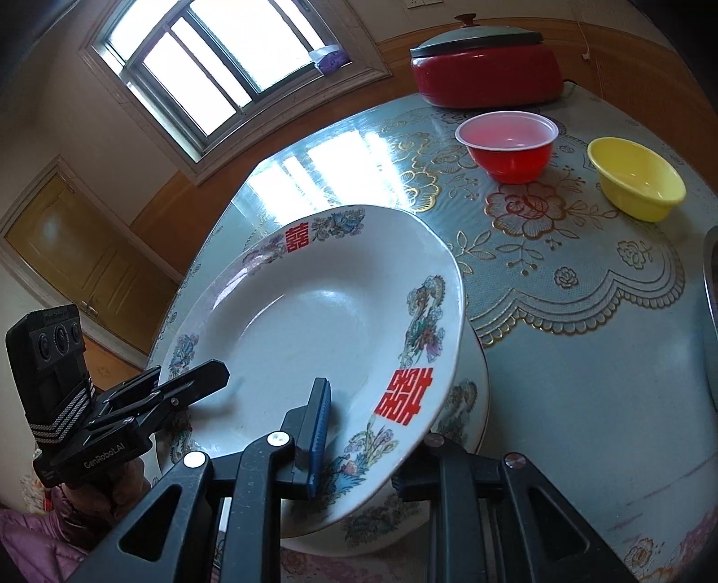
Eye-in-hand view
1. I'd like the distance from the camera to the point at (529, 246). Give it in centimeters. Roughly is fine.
20
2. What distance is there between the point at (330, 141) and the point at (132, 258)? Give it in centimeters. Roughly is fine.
252
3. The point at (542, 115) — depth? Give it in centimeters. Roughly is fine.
29
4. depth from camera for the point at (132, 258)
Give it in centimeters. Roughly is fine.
200
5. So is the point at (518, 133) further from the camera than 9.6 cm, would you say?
yes
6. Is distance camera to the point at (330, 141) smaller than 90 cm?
yes
